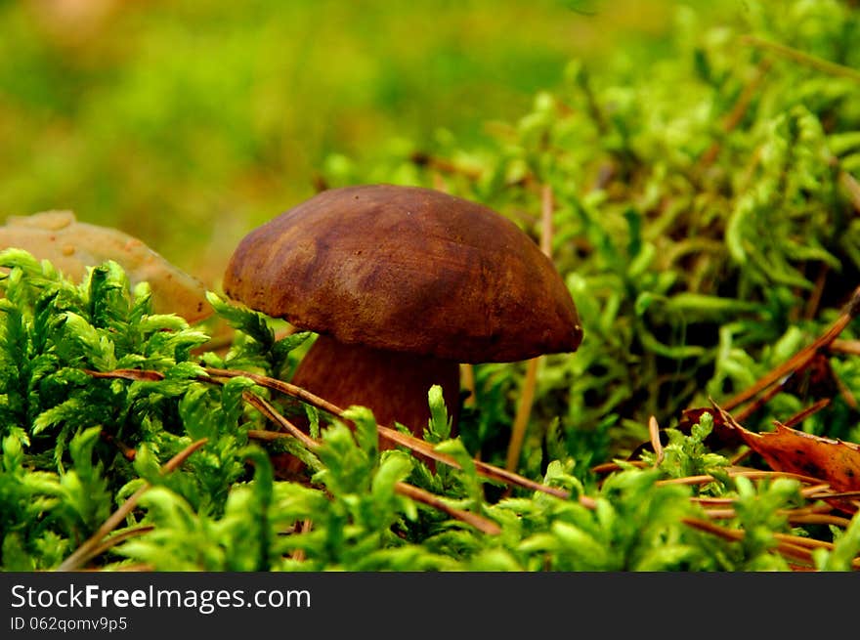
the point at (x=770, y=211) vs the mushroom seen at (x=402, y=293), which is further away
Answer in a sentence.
The more distant is the point at (x=770, y=211).

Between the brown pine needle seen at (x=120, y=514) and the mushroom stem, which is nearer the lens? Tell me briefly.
The brown pine needle, it seems.

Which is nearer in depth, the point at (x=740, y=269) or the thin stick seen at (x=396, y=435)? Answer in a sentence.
That would be the thin stick seen at (x=396, y=435).

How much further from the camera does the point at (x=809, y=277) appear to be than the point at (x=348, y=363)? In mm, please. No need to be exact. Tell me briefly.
Roughly 54 mm.

